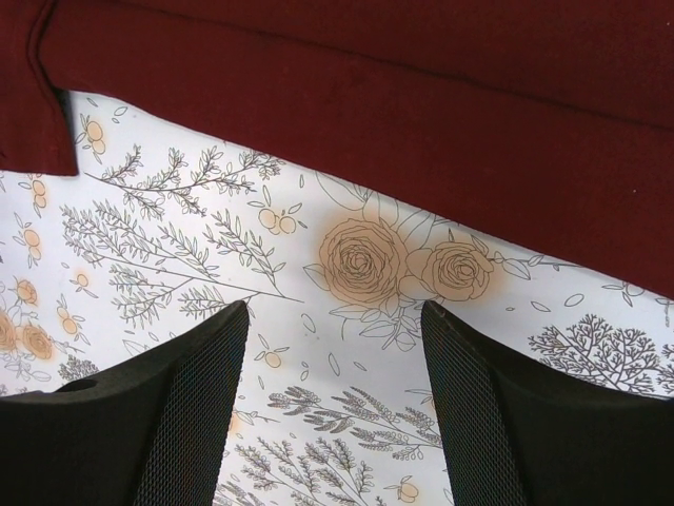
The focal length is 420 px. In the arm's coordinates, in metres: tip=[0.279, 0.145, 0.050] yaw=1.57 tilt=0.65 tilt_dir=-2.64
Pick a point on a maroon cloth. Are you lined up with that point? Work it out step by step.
Maroon cloth: at (513, 118)
Going straight down, the gripper lands at: (365, 275)
Gap right in the image ≈ 0.054 m
Gap up in the image ≈ 0.066 m
Image right, in the arm's axes = (cos(yaw), sin(yaw)) = (cos(1.57), sin(1.57)) = (0.001, 1.000)
Image up, in the arm's axes = (-sin(yaw), cos(yaw)) = (-1.000, 0.001)
Move = gap right · image right + gap up · image up = 0.054 · (0.001, 1.000) + 0.066 · (-1.000, 0.001) = (-0.066, 0.054) m
Goal = tip + move = (0.279, 0.145) + (-0.066, 0.054) = (0.213, 0.199) m
Distance to move = √((-0.066)² + 0.054²) = 0.085 m
Lined up (within 0.02 m)? 0.085 ≥ 0.02, so no
